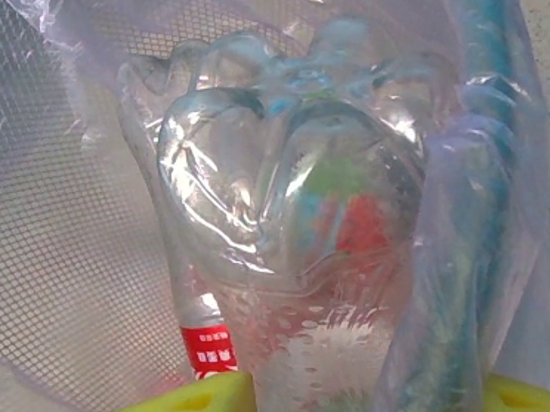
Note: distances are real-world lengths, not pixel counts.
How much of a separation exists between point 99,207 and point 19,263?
0.044 meters

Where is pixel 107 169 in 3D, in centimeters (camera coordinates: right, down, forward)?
(-8.3, -1.9, 29.9)

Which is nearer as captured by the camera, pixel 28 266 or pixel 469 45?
pixel 469 45

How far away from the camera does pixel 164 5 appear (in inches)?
9.71

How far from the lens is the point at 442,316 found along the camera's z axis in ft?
0.242

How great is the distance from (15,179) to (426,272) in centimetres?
24.6

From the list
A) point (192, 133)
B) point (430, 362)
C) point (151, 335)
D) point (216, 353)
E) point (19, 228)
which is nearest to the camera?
point (430, 362)

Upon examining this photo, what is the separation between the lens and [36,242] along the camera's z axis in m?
0.286

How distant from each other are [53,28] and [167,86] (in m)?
0.051

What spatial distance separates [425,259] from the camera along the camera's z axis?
7.8 cm

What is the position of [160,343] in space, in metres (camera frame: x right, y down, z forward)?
(-0.059, 0.072, 0.315)

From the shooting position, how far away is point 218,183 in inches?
8.38

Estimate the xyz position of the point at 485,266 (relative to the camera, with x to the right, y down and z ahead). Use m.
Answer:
(0.028, 0.008, 0.074)

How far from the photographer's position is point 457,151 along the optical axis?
8.1 cm

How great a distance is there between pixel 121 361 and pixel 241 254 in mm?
133

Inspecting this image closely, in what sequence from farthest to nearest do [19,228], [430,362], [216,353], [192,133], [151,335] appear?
[151,335] > [19,228] > [216,353] > [192,133] > [430,362]

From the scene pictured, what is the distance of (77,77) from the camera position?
271mm

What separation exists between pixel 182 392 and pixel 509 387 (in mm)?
46

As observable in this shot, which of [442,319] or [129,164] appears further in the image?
[129,164]

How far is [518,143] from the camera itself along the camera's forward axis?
0.262ft

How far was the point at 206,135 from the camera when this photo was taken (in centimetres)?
21.5

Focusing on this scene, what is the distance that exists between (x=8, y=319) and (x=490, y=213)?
0.821 ft

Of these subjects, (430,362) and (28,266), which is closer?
(430,362)
